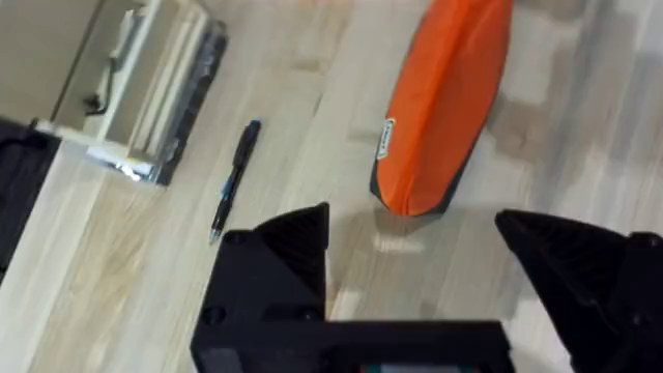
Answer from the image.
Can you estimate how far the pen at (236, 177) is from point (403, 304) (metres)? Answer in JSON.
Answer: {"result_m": 0.220}
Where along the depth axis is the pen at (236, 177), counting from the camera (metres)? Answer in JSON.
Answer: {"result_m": 0.418}
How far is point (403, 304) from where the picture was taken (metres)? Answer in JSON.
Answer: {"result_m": 0.361}
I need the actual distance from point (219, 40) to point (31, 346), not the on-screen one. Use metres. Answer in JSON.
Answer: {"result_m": 0.424}
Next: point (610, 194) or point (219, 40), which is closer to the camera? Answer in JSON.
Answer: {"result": "point (610, 194)"}
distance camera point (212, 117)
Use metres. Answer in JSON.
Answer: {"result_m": 0.441}
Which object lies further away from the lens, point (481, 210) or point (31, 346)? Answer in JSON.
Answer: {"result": "point (31, 346)"}
